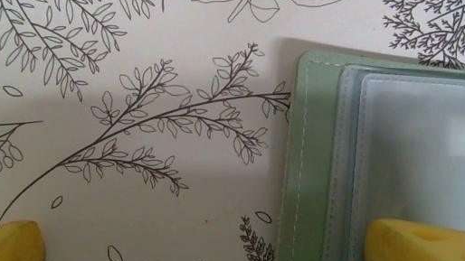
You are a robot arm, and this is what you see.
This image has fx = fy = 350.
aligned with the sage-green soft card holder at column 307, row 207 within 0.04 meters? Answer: Yes.
